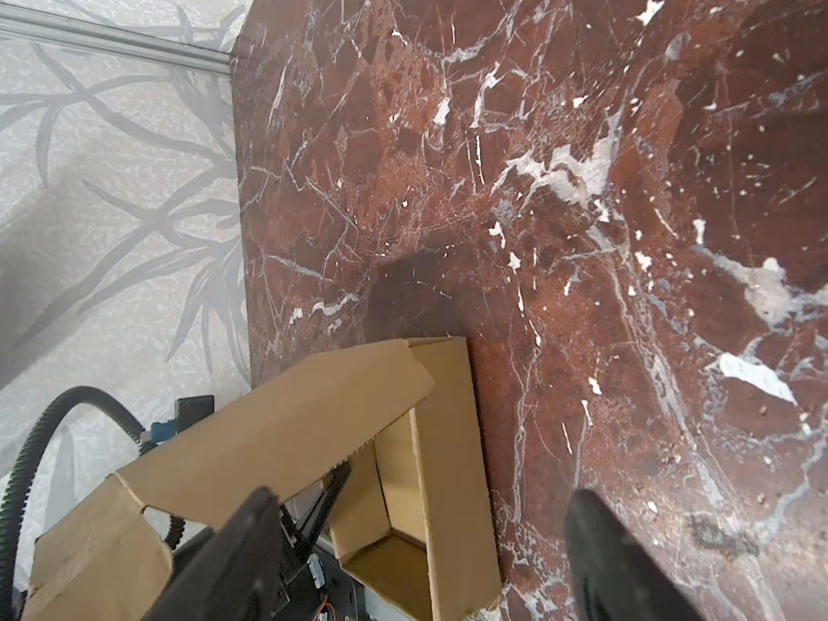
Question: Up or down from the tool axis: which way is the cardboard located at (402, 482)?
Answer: Down.

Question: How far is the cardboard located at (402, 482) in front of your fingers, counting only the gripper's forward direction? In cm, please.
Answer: Around 20.0 centimetres.

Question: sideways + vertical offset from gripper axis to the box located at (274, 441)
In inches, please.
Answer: Left by 2.8 inches / down by 4.4 inches.

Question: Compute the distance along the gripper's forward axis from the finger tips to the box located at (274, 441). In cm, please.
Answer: Around 11.5 centimetres.

